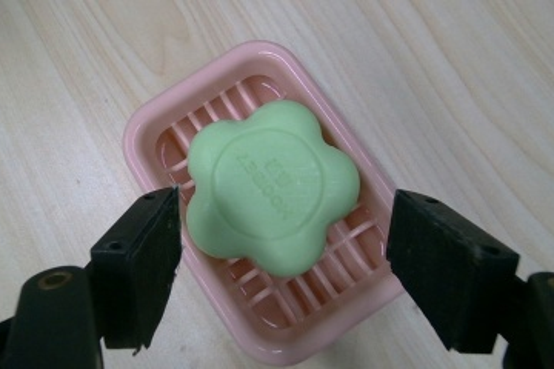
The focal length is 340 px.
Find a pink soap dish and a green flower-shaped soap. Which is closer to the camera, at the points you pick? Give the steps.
Pink soap dish: at (287, 315), depth ~ 14.2 cm
Green flower-shaped soap: at (276, 180), depth ~ 11.6 cm
Comparison: 11.6 < 14.2
Answer: green flower-shaped soap
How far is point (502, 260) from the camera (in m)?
0.06
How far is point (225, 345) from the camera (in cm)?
15.9
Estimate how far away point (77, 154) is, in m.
0.17
